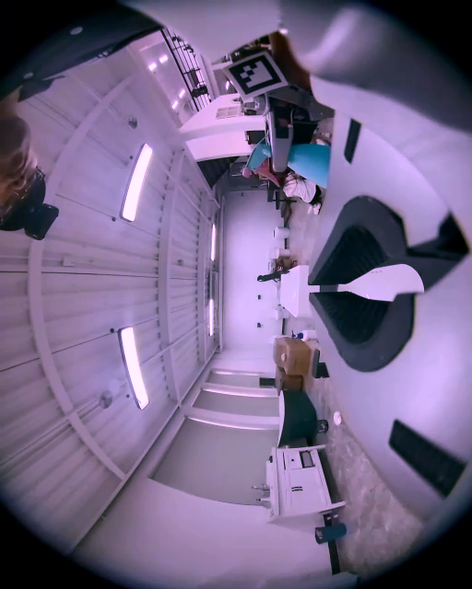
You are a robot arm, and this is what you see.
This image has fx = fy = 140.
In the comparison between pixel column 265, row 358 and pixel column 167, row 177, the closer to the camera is pixel column 167, row 177.
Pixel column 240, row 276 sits 4.9 m from the camera.
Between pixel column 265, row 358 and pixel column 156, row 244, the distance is 4.6 m.
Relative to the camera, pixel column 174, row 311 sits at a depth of 2.8 m.
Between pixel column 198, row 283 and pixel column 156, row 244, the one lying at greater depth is pixel column 198, row 283.
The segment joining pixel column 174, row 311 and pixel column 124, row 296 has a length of 1.3 m.
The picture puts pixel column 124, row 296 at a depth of 1.6 m.
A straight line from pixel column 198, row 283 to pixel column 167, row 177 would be 2.7 m long.
